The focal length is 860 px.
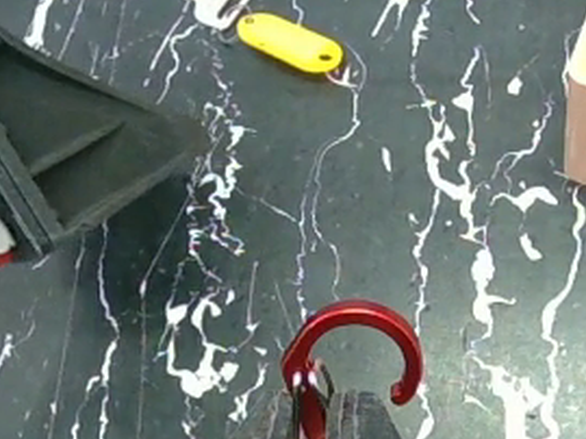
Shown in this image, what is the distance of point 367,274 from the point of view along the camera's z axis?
0.341 m

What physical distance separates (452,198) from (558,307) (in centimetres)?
6.1

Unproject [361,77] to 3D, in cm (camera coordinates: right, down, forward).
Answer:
(2.9, -5.9, 36.7)

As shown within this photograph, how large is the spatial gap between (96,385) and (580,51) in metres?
0.232

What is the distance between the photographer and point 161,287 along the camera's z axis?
1.197 ft

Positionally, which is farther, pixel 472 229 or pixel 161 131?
pixel 472 229

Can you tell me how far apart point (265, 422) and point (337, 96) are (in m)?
0.254

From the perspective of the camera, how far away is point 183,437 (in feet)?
1.126

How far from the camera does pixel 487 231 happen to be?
33.3 cm

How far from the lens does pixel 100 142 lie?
0.296 m

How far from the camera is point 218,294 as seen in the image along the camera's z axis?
357 millimetres

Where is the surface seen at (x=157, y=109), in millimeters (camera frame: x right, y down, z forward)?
(-47, -38, 312)

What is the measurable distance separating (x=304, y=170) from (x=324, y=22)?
0.067 meters

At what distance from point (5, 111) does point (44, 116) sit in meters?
0.012

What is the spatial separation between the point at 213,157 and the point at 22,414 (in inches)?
5.36

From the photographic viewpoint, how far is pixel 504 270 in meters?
0.327

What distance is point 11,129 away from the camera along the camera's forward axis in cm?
27.8

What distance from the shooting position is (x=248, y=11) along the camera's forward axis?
39.0 centimetres

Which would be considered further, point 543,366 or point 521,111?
point 521,111

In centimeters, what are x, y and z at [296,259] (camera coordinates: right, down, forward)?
(0.2, 1.7, 35.2)
